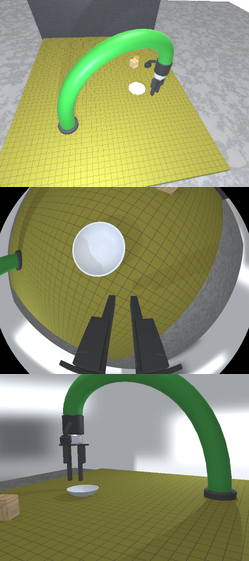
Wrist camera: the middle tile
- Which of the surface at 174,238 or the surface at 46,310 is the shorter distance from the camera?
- the surface at 174,238
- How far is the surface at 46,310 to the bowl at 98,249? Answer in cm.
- 31.9 cm
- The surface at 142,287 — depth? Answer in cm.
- 17.5 cm
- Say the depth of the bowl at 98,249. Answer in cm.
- 14.5 cm
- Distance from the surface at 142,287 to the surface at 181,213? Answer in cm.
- 21.0 cm
